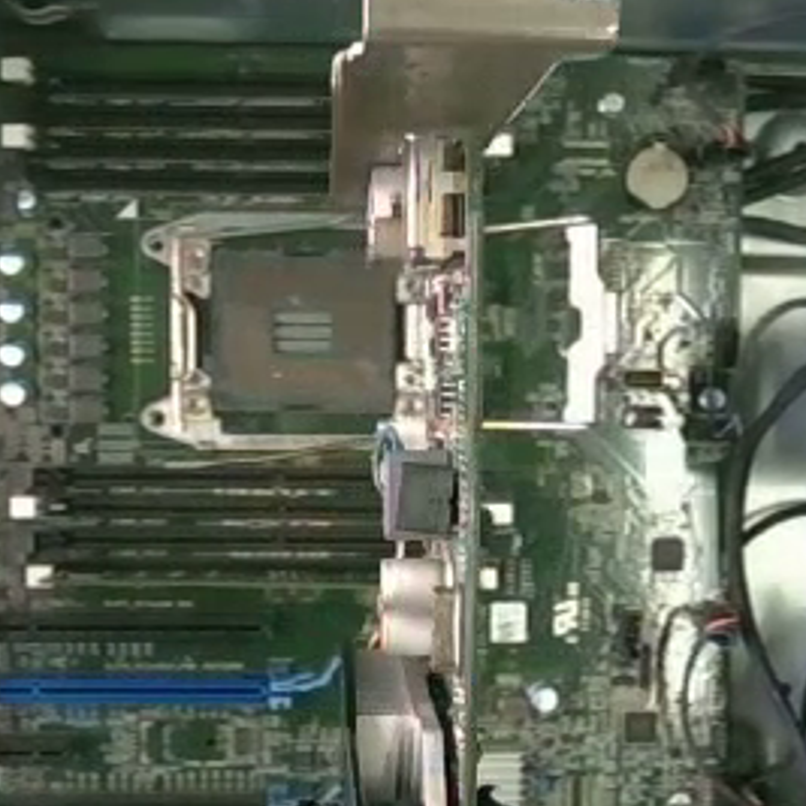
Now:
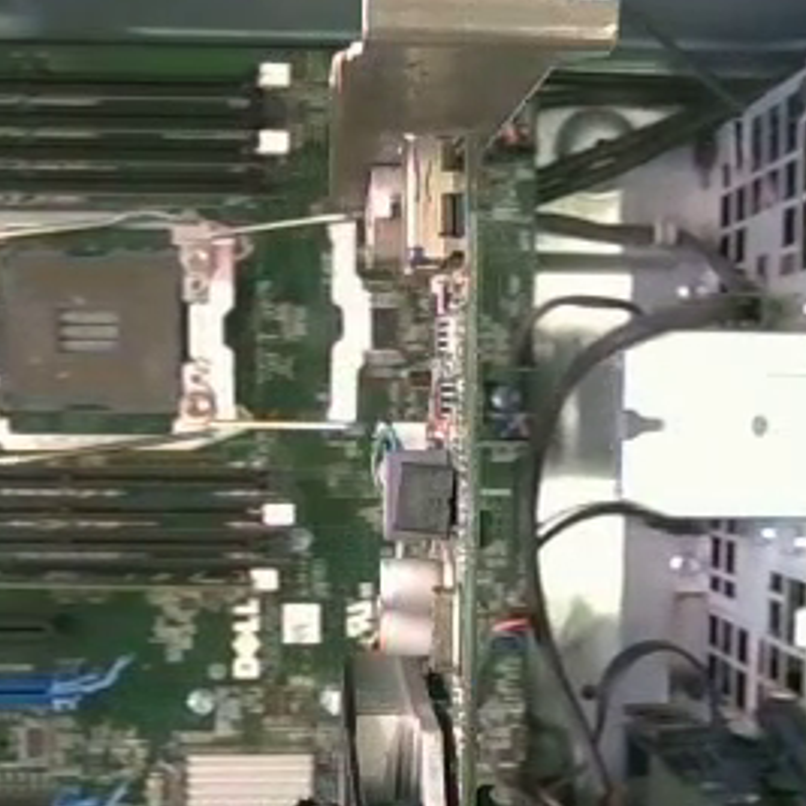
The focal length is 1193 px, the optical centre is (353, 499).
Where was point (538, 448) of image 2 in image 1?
[747, 448]
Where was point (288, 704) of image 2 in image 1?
[494, 703]
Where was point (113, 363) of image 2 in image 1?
[327, 364]
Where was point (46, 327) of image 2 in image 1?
[261, 327]
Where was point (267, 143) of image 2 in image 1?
[489, 145]
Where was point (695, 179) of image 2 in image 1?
out of view
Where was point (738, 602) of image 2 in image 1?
out of view
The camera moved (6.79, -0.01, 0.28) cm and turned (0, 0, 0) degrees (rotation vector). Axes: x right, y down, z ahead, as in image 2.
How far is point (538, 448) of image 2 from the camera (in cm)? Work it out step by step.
Match in image 1: (747, 448)
Lens distortion: small
Corrected for the turn = (747, 448) rotated by (0, 0, 0) degrees = (747, 448)
Disparity in x = 747 - 538 = 209 px
Pixels from centre = 747 - 353 = 394 px
Depth = (focal length × move right - pixels from centre × move ahead) / disparity = (1193 × 6.79 - 394 × 0.28) / 209 = (8100.47 - 110.32) / 209 = 7990.15 / 209 = 38.2 cm
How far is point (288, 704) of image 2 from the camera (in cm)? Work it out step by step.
Match in image 1: (494, 703)
Lens distortion: small
Corrected for the turn = (494, 703) rotated by (0, 0, 0) degrees = (494, 703)
Disparity in x = 494 - 288 = 206 px
Pixels from centre = 494 - 353 = 141 px
Depth = (focal length × move right - pixels from centre × move ahead) / disparity = (1193 × 6.79 - 141 × 0.28) / 206 = (8100.47 - 39.48) / 206 = 8060.99 / 206 = 39.1 cm
